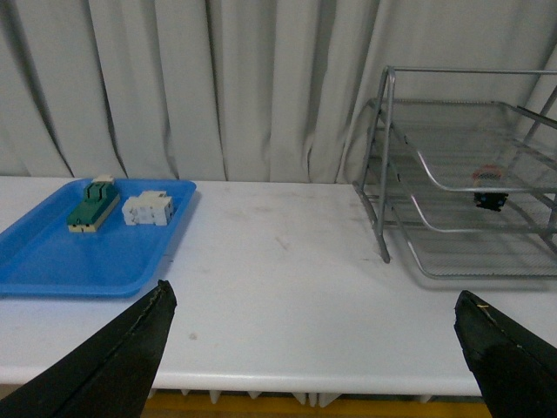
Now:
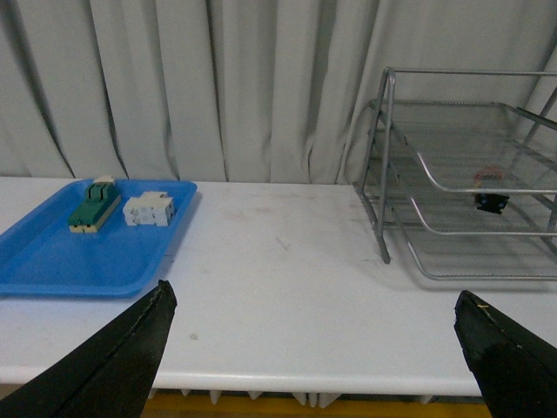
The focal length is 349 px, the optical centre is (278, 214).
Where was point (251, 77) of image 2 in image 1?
[251, 76]
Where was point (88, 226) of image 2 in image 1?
[87, 226]
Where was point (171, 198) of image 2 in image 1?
[170, 198]
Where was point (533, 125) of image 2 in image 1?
[534, 124]
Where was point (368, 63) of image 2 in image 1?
[368, 62]
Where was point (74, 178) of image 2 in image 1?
[73, 177]
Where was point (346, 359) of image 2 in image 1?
[346, 358]
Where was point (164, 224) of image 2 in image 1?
[164, 223]
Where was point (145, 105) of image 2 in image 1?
[144, 105]
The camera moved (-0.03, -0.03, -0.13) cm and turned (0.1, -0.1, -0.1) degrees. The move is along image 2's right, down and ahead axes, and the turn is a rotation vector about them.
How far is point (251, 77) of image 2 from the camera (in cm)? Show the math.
Same point in image 1: (251, 76)
Lens distortion: small
With the camera's turn undone = (251, 76) rotated by (-0.1, 0.1, 0.1) degrees = (252, 77)
Disparity in x = 252 − 251 = 1 px, too small to triangulate
Depth ≈ 62.9 cm
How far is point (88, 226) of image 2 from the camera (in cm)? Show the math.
Same point in image 1: (87, 226)
Lens distortion: small
With the camera's turn undone = (87, 226) rotated by (-0.1, 0.1, 0.1) degrees = (88, 226)
Disparity in x = 88 − 88 = 0 px, too small to triangulate
Depth ≈ 57.2 cm
